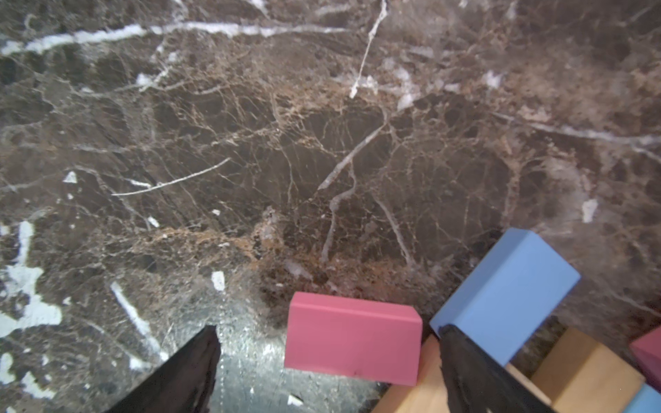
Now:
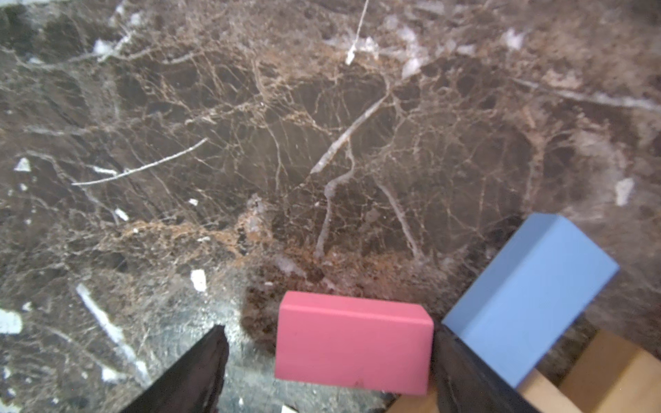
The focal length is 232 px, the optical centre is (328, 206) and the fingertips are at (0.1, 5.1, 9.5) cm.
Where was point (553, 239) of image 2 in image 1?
[525, 251]
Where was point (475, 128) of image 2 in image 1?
[460, 153]
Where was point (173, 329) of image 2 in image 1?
[194, 324]
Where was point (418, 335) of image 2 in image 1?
[410, 333]
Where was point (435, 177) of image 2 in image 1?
[425, 194]
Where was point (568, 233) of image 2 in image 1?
[537, 246]
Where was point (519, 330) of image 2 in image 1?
[496, 330]
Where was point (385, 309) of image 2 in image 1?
[381, 310]
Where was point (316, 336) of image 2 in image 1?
[321, 330]
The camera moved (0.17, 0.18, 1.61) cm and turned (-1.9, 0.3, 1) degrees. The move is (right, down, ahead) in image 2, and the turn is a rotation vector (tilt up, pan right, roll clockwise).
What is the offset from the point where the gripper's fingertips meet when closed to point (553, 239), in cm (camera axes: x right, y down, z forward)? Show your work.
Match in image 1: (525, 251)
Lens distortion: small
With the camera's turn undone = (525, 251) rotated by (1.9, -0.3, -1) degrees = (523, 239)
Shift in x = 523 - 553 = -30 px
Pixels from centre = 523 - 328 = 195 px
Depth = (focal length * move right - pixels from centre * move ahead) / shift = (232 * 0.17 - 195 * 1.61) / (-30) = (39.44 - 313.95) / (-30) = -274.51 / (-30) = 9.2 cm
Right of the camera = (x - centre x) * depth / focal length = (553 - 328) * 9.2 / 232 = 8.9 cm
Down from the camera = (y - centre y) * depth / focal length = (239 - 206) * 9.2 / 232 = 1.3 cm
From the fingertips = (right, down, depth) - fingertips = (8.9, 1.3, 9.2) - (0.1, 5.1, 9.5) = (8.8, -3.8, -0.3) cm
Between the fingers? no
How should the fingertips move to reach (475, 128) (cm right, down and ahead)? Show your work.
Match in image 1: (460, 153)
Lens distortion: small
With the camera's turn undone = (460, 153) rotated by (1.9, -0.3, -1) degrees = (458, 143)
Shift in x = 458 - 475 = -17 px
Pixels from centre = 458 - 328 = 130 px
Depth = (focal length * move right - pixels from centre * move ahead) / shift = (232 * 0.17 - 130 * 1.61) / (-17) = (39.44 - 209.3) / (-17) = -169.86 / (-17) = 10.0 cm
Right of the camera ≈ 6.4 cm
Down from the camera ≈ -3.2 cm
From the fingertips = (right, down, depth) - fingertips = (6.4, -3.2, 10.0) - (0.1, 5.1, 9.5) = (6.3, -8.3, 0.5) cm
Between the fingers? no
